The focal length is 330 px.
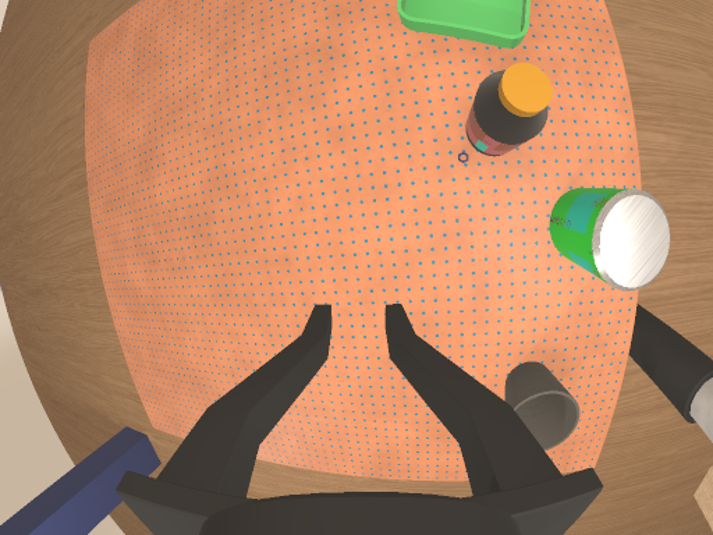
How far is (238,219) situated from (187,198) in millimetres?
88

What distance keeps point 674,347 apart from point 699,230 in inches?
32.71

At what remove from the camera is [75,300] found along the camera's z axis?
1567 millimetres

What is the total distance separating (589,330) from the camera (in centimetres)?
29.4

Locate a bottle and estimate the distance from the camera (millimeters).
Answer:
(502, 121), 179 millimeters

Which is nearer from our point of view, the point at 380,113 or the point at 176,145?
the point at 380,113

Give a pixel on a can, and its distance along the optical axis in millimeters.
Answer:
(613,234), 177 millimeters

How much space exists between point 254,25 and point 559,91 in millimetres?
347

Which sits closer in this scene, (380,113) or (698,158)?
(380,113)

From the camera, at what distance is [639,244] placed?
6.75 inches

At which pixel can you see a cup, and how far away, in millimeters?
(543, 410), 300 millimeters

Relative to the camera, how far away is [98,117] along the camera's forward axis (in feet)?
1.320

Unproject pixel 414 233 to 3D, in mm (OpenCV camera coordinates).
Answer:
(57, -34, 322)

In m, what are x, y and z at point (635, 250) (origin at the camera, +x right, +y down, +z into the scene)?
(0.196, -0.012, 0.173)

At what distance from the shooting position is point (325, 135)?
322 millimetres

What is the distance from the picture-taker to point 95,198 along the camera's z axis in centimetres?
43.8

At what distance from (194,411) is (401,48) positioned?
0.600 m

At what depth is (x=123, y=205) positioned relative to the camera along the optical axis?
42.0 centimetres

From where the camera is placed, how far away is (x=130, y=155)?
0.396 meters

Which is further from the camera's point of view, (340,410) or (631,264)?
(340,410)
